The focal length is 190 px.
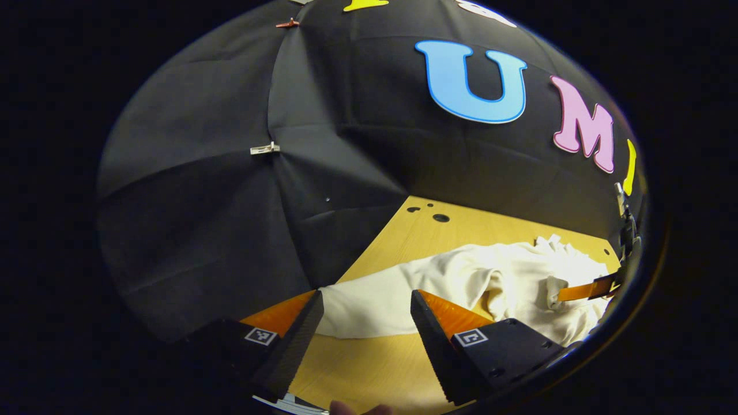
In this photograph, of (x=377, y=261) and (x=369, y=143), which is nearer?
(x=377, y=261)

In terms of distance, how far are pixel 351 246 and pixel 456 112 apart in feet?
2.240

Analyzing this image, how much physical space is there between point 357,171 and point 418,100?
0.352 meters

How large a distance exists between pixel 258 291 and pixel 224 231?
275 mm

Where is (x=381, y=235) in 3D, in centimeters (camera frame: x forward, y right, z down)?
(46.6, 3.3, 6.9)

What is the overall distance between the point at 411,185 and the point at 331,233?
0.373m

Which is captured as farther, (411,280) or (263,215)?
(263,215)

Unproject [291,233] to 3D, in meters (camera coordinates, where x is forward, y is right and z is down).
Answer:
(0.639, -0.285, 0.093)

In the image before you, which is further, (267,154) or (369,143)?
(369,143)

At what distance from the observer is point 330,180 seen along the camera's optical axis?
2.094ft

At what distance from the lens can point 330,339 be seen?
7.95 inches

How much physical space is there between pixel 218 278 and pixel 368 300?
48.6cm

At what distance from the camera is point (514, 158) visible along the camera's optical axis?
0.410 metres

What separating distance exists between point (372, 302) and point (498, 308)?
0.728 feet

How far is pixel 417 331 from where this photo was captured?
0.211m

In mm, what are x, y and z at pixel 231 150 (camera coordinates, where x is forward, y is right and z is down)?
(389, -386, -197)

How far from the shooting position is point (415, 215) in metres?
0.570

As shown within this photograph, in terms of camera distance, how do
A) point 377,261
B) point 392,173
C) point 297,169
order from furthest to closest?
point 392,173 > point 297,169 > point 377,261

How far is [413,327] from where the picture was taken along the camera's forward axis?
0.217 metres

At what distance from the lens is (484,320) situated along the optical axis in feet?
0.249

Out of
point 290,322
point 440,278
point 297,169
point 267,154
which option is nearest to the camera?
point 290,322

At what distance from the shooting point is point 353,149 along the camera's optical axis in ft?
2.034

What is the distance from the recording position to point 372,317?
238 mm
